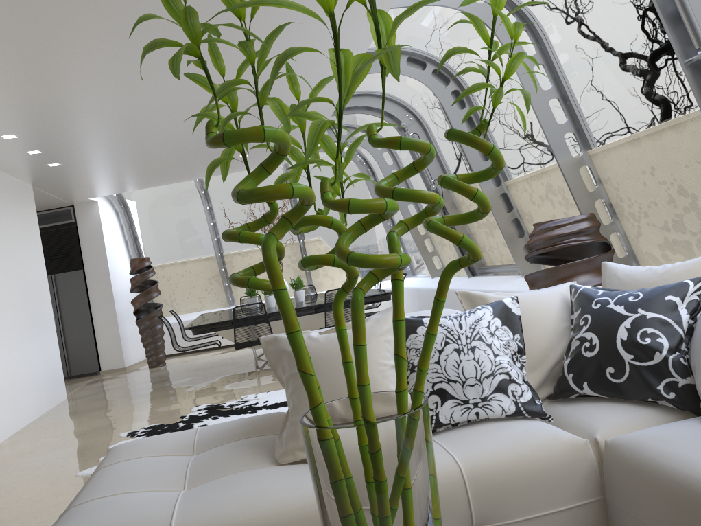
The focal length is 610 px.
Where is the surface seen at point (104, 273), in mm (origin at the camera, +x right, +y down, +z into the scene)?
(-4148, 179, 10262)

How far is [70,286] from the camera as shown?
33.8 ft

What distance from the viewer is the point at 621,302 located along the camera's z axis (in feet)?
7.74

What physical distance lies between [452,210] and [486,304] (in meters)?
5.33

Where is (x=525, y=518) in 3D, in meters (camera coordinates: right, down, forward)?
(0.56, 0.82, 1.95)

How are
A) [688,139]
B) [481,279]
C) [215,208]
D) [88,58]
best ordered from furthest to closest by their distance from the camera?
[215,208], [481,279], [88,58], [688,139]

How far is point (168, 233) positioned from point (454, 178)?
11.0 metres

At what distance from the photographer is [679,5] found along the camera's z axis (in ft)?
10.5

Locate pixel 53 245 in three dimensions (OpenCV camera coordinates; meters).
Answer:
(-5.04, -0.30, 10.32)

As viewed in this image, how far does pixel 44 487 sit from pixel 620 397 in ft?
12.4

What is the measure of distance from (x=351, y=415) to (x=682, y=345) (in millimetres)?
1670

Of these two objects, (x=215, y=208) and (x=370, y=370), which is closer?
(x=370, y=370)

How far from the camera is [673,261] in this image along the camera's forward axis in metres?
4.50

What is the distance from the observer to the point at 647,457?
1812 millimetres

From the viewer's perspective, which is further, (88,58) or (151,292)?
(151,292)

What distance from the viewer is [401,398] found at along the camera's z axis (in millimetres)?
967

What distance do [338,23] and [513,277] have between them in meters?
3.46

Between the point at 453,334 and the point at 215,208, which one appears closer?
the point at 453,334

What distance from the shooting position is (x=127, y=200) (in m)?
11.1

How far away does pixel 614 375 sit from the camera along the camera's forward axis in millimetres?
2259

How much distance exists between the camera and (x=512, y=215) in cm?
640

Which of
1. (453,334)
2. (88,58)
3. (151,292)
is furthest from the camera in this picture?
(151,292)

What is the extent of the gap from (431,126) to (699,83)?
445 centimetres
